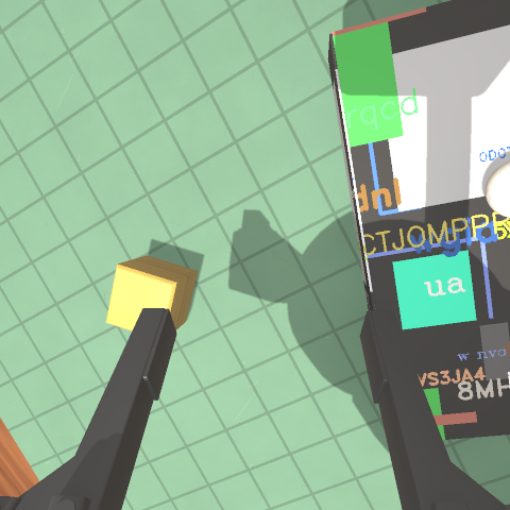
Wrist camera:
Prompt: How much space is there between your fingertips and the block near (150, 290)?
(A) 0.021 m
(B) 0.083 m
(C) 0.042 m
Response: B

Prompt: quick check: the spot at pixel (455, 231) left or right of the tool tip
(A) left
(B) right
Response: B

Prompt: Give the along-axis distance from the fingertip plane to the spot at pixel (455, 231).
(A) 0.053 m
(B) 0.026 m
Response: A

